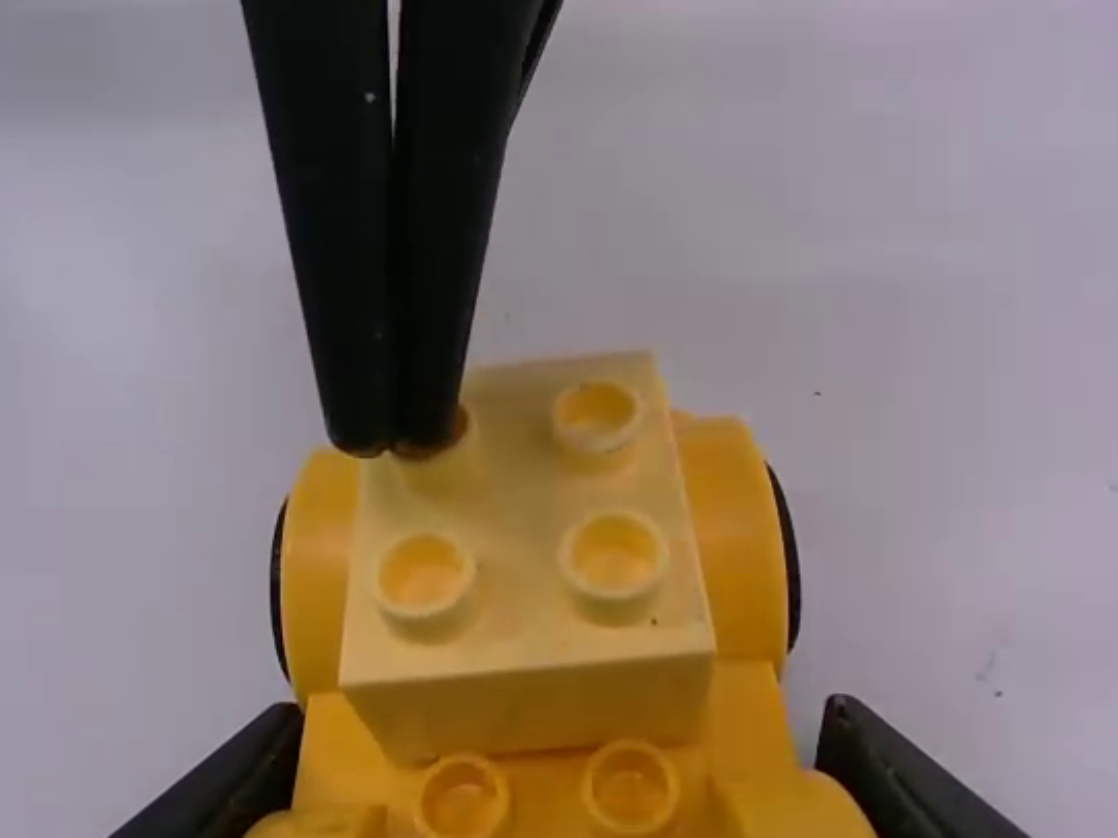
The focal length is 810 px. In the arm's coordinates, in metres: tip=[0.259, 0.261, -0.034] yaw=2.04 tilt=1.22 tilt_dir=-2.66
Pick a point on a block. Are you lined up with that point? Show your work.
Block: pixel (524, 607)
Where the gripper would land if lowered vertically: (563, 747)
Offset right in the picture ≈ -0.001 m
Offset up in the picture ≈ 0.000 m
Picture right, in the arm's axes = (cos(yaw), sin(yaw)) = (cos(2.04), sin(2.04)) = (-0.452, 0.892)
Picture up, in the arm's axes = (-sin(yaw), cos(yaw)) = (-0.892, -0.452)
Move = offset right × picture right + offset up × picture up = -0.001 × (-0.452, 0.892) + 0.000 × (-0.892, -0.452) = (0.000, -0.001) m
Target = tip + move = (0.259, 0.261) + (0.000, -0.001) = (0.259, 0.260) m
Length of the move = √(0.000² + (-0.001)²) = 0.001 m
Lined up (within 0.02 m)? 0.001 < 0.02, so yes
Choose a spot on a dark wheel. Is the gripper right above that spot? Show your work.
Dark wheel: pixel (782, 504)
Where the gripper would land if lowered vertically: (563, 747)
Offset right in the picture ≈ 0.027 m
Offset up in the picture ≈ 0.023 m
Picture right, in the arm's axes = (cos(yaw), sin(yaw)) = (cos(2.04), sin(2.04)) = (-0.452, 0.892)
Picture up, in the arm's axes = (-sin(yaw), cos(yaw)) = (-0.892, -0.452)
Move = offset right × picture right + offset up × picture up = 0.027 × (-0.452, 0.892) + 0.023 × (-0.892, -0.452) = (-0.033, 0.014) m
Target = tip + move = (0.259, 0.261) + (-0.033, 0.014) = (0.226, 0.275) m
Length of the move = √((-0.033)² + 0.014²) = 0.036 m
Lined up (within 0.02 m)? 0.036 ≥ 0.02, so no
